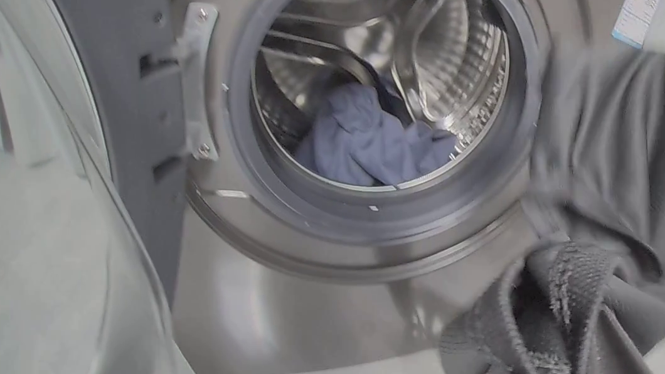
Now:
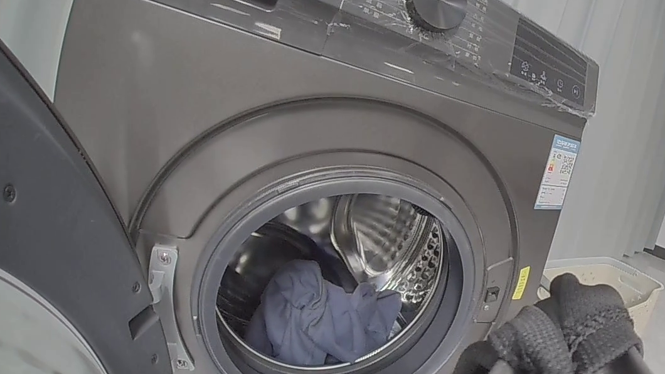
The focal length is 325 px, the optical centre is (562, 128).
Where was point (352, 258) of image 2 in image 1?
[413, 97]
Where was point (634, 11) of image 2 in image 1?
out of view
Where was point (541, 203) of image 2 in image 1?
[619, 32]
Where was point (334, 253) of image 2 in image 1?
[395, 91]
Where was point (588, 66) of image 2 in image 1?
out of view
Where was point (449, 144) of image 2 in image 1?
out of view
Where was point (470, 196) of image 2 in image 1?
out of view
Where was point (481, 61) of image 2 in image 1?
out of view
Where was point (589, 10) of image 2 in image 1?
out of view
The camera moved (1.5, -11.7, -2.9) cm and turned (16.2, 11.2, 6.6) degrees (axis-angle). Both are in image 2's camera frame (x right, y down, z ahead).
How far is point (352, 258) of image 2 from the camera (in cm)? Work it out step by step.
Same point in image 1: (413, 97)
Lens distortion: too large to triangulate
Depth: about 52.5 cm
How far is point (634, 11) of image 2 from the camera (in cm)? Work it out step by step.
Same point in image 1: out of view, so can't triangulate
Depth: about 160.7 cm
